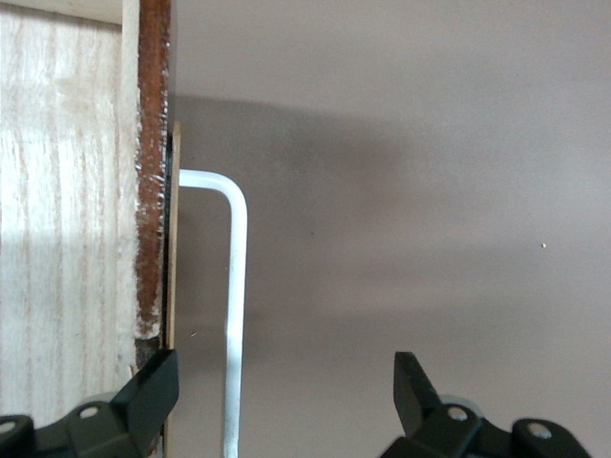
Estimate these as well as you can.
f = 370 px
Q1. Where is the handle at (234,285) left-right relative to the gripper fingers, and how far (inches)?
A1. Left by 2.0 in.

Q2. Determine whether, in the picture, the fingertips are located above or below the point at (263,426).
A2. Above.

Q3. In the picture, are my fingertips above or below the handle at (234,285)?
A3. Below.

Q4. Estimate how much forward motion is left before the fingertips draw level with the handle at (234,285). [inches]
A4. 5.8 in.

